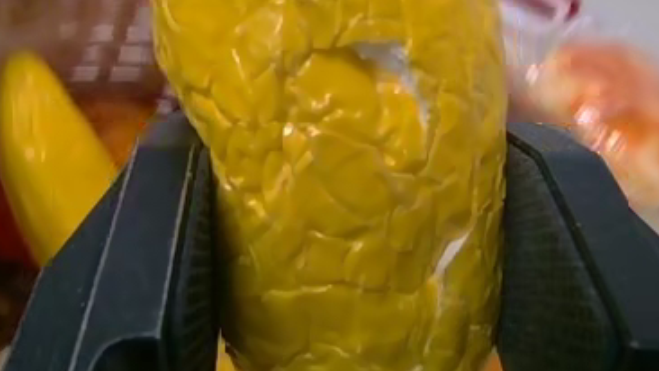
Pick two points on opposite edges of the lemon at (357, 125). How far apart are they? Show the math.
True span ≈ 3.4 cm
Edges: (210, 161), (506, 90)
Span in pixels = √((506 - 210)² + (161 - 90)²) = 304 px
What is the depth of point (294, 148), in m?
0.072
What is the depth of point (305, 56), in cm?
7.4
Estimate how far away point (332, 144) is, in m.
0.071
